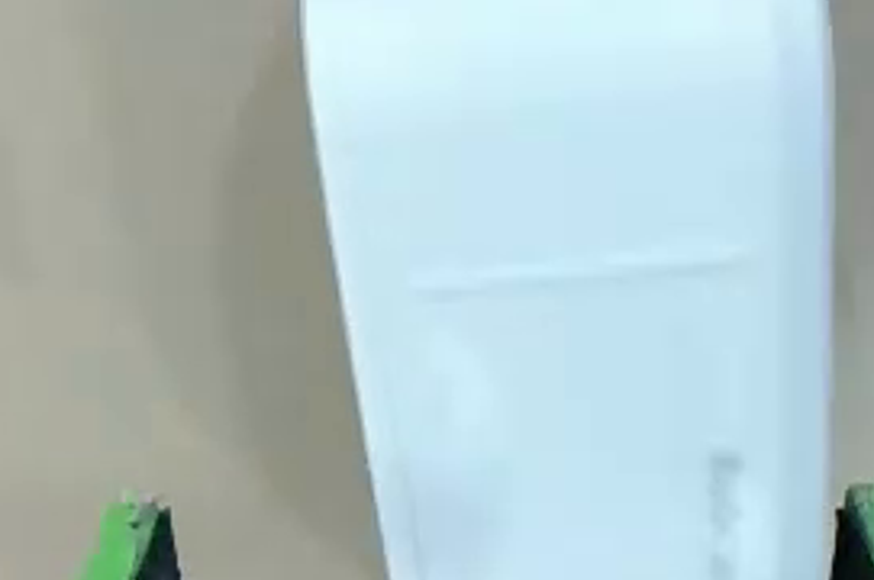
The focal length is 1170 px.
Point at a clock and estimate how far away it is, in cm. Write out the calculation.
Pixel: (578, 388)
Opposite edges: (359, 407), (829, 371)
Size in pixels = √((829 - 359)² + (407 - 371)²) = 471 px
Real size ≈ 4.7 cm
Distance = focal length × real size / size in pixels = 1170 × 4.7 / 471 = 11.7 cm
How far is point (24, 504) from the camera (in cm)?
18.8
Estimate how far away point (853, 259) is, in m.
0.187
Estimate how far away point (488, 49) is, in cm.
10.0
